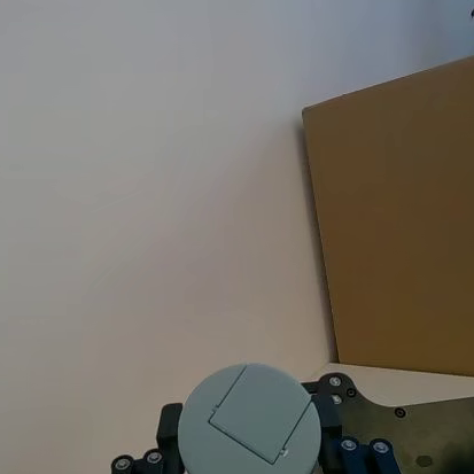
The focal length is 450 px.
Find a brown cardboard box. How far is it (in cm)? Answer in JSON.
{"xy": [447, 169], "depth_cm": 73.5}
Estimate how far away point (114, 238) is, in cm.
56.1
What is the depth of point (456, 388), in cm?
77.5
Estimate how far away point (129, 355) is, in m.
0.571
